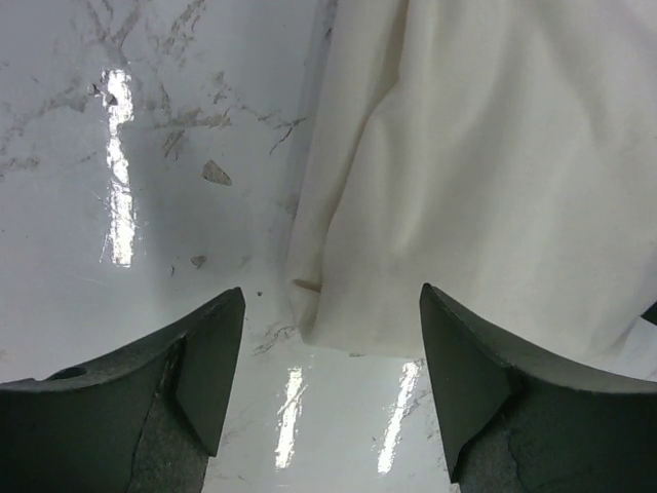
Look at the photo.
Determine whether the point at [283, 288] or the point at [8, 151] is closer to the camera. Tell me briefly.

Looks like the point at [8, 151].

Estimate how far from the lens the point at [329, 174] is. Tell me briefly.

About 152 mm from the camera.

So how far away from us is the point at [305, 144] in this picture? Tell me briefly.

Depth: 146 mm.

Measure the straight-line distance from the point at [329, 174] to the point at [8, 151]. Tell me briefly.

102 mm

